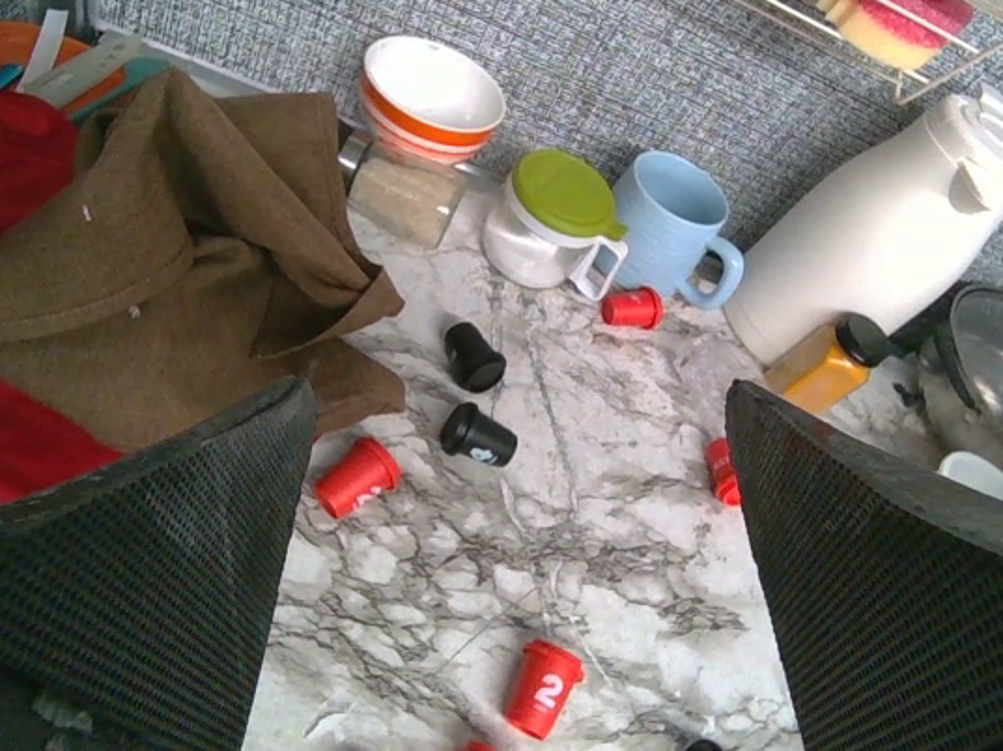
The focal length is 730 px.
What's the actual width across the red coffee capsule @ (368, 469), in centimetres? That'd be about 2.6 centimetres.
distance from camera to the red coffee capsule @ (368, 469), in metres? That's 0.412 metres.
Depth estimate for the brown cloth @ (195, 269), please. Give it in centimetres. Roughly 39.0 centimetres.
